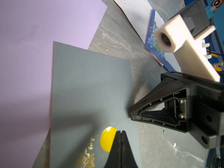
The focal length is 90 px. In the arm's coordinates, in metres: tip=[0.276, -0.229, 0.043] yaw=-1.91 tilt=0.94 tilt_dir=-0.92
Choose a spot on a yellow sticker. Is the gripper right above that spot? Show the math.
Yellow sticker: pixel (107, 139)
Spot straight below the gripper: (108, 131)
Error right in the image ≈ 0.000 m
Error up in the image ≈ -0.008 m
Image right, in the arm's axes = (cos(yaw), sin(yaw)) = (cos(-1.91), sin(-1.91)) = (-0.333, -0.943)
Image up, in the arm's axes = (-sin(yaw), cos(yaw)) = (0.943, -0.333)
Move = error right × image right + error up × image up = 0.000 × (-0.333, -0.943) + (-0.008) × (0.943, -0.333) = (-0.008, 0.003) m
New position = tip + move = (0.276, -0.229) + (-0.008, 0.003) = (0.268, -0.226) m
Distance to move = √((-0.008)² + 0.003²) = 0.009 m
Lined up (within 0.02 m)? 0.009 < 0.02, so yes
